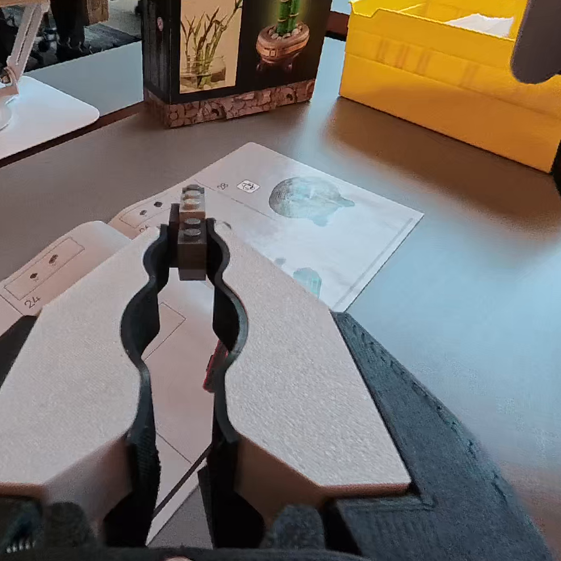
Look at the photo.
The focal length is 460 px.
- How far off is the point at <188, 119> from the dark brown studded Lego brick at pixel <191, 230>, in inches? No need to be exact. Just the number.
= 15
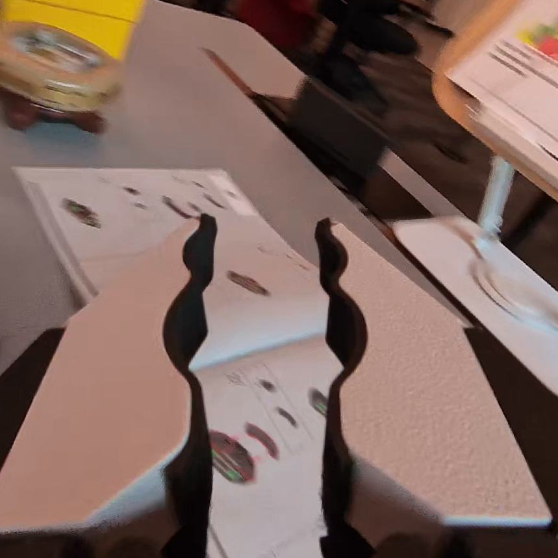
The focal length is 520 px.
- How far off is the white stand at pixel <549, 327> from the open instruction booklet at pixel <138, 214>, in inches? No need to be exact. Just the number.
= 15
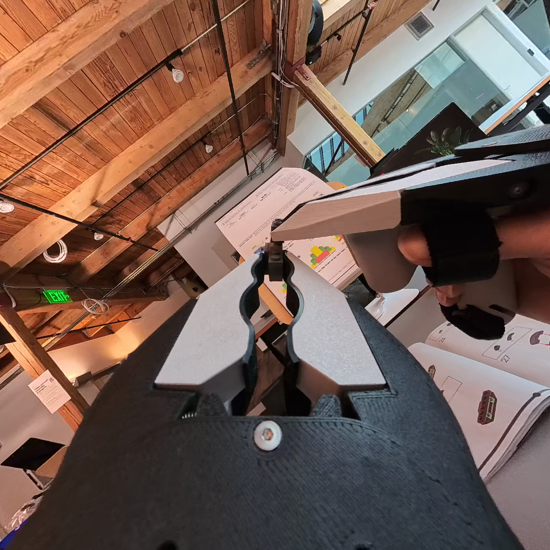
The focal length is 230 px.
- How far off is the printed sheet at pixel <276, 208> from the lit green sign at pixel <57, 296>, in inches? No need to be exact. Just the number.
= 171
